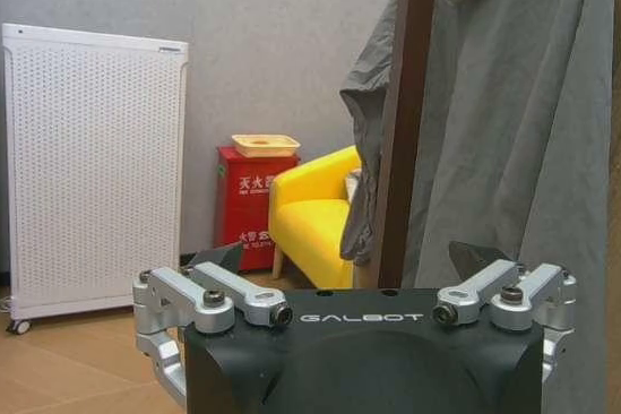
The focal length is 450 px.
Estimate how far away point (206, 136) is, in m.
2.110
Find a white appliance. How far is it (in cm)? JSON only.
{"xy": [94, 100], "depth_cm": 153.2}
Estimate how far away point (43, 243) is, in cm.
156.4
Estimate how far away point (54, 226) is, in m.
1.568
